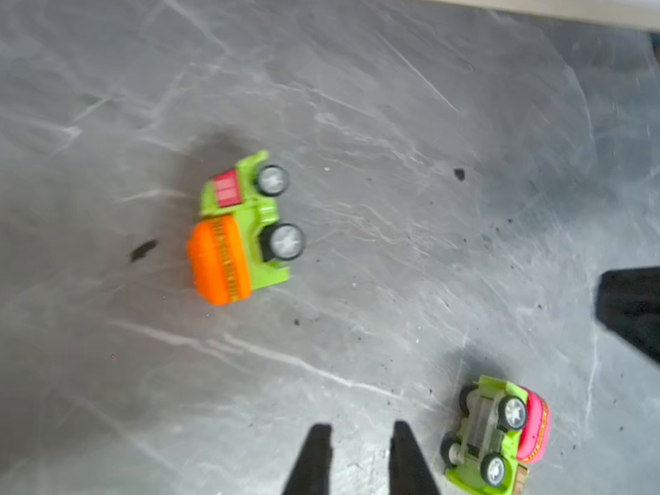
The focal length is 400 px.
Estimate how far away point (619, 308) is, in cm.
13.1
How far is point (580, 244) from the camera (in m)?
0.255
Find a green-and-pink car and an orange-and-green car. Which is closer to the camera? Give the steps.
Green-and-pink car: pixel (497, 439), depth ≈ 17.2 cm
Orange-and-green car: pixel (245, 227), depth ≈ 14.6 cm
Compare the depths: 14.6 < 17.2
Closer to the camera: orange-and-green car
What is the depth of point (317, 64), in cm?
19.9
